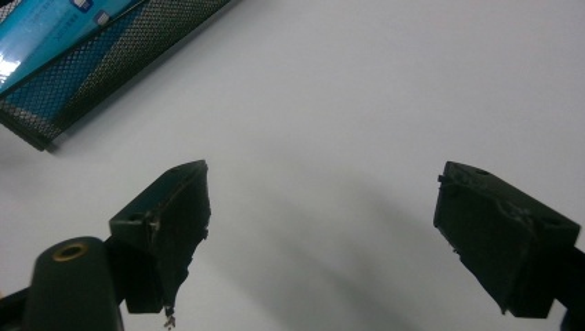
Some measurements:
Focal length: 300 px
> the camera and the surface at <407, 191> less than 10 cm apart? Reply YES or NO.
NO.
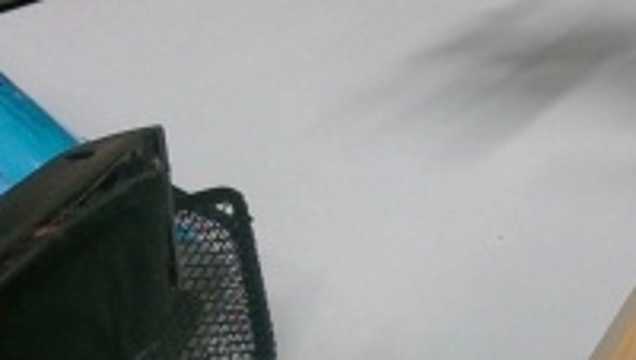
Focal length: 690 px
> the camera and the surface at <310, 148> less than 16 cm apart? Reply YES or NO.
NO.
